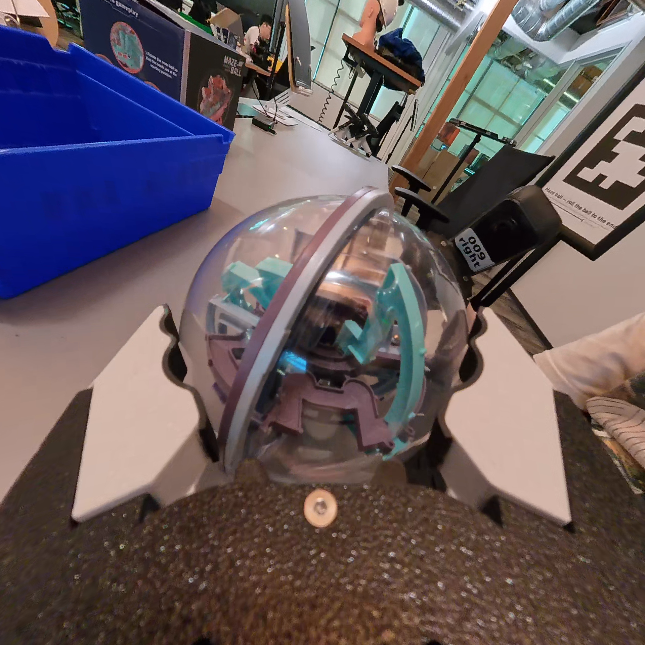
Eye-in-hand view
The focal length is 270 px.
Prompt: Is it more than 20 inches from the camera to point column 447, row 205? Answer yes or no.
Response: yes

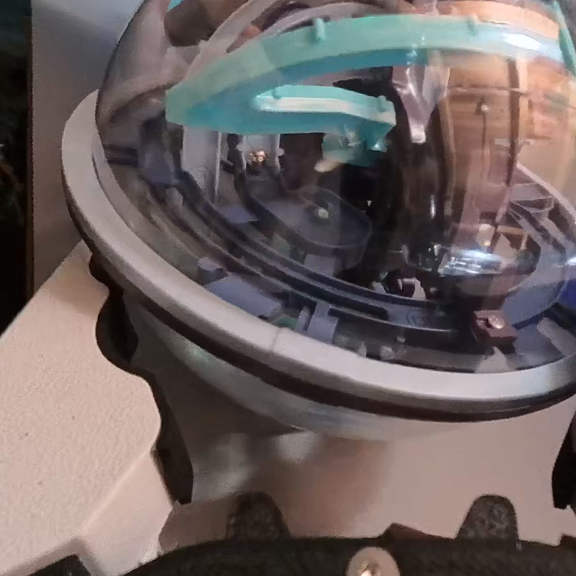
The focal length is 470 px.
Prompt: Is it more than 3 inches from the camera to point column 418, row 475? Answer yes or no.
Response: yes

